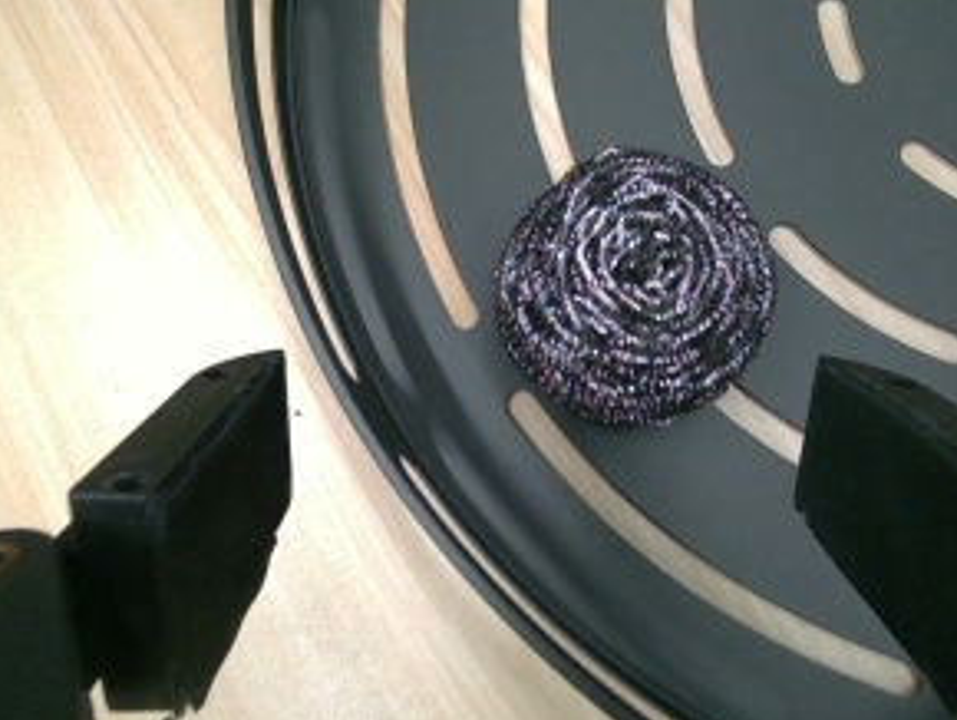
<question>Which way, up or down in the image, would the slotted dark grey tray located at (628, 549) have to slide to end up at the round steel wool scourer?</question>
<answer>Up</answer>
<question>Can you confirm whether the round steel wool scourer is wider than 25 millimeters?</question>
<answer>Yes</answer>
